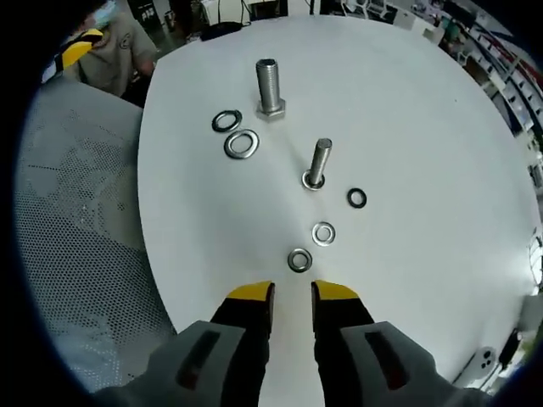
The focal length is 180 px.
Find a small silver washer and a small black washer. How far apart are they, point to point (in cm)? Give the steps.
Small silver washer: at (323, 225), depth ≈ 14.3 cm
Small black washer: at (353, 191), depth ≈ 15.1 cm
Difference in the image plane ≈ 4.1 cm
Depth difference = 15.1 − 14.3 = 0.8 cm
Straight-line distance = √(difference in the image plane² + depth difference²) = √(4.1² + 0.8²) = 4.2 cm
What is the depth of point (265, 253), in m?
0.14
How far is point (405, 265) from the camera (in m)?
0.13
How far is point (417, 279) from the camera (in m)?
0.12
